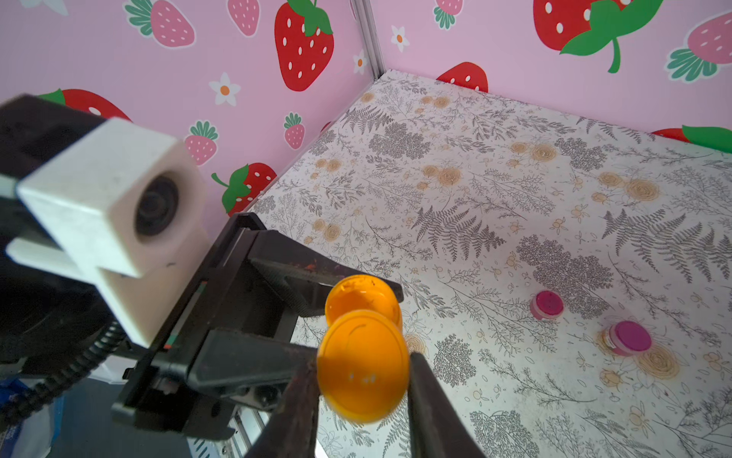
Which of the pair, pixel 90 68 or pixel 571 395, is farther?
pixel 90 68

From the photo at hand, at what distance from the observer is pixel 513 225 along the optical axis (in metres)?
0.44

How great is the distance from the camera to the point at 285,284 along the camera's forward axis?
0.415 feet

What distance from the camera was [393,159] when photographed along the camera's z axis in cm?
59.1

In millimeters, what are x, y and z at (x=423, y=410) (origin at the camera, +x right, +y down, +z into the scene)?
(17, 47, 70)

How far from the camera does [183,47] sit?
1.576 feet

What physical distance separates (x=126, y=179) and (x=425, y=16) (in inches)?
28.33

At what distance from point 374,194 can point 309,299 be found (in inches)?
17.32

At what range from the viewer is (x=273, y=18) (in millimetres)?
559

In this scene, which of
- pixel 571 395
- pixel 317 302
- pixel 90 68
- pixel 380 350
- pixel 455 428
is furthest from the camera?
pixel 90 68

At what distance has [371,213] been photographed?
0.54 m

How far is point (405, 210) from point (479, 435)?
341mm

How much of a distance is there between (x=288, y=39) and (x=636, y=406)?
83.3 centimetres

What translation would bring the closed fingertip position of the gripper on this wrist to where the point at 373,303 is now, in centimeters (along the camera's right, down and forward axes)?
(0.4, -2.0, 1.1)

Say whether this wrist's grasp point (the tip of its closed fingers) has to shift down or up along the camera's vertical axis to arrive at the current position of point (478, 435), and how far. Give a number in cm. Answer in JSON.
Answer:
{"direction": "down", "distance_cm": 19.6}

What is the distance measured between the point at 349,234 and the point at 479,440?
14.08 inches

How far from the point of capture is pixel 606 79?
44.0cm

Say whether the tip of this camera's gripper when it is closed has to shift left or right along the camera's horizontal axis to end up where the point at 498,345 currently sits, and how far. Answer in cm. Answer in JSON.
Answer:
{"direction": "right", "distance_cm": 19.2}

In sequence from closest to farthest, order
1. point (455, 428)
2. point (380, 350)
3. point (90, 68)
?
1. point (455, 428)
2. point (380, 350)
3. point (90, 68)

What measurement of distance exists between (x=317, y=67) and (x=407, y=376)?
2.464ft

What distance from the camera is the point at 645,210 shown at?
391mm

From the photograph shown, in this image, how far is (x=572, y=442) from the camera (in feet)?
0.97

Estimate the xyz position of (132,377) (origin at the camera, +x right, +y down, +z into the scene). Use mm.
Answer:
(-81, 51, 91)

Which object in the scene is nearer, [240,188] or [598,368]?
[598,368]

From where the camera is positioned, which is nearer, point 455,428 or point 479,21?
point 455,428

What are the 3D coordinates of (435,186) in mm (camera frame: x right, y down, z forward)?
(149, -73, 521)

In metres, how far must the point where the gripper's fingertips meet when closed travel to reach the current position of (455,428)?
0.04
